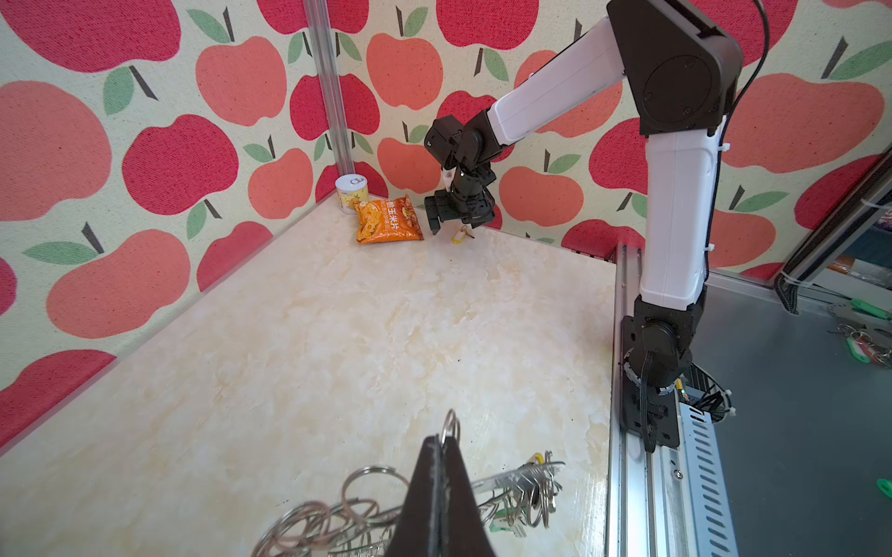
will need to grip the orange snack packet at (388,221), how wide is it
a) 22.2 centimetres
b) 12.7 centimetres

b

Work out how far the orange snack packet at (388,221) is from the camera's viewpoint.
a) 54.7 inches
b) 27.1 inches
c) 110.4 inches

b

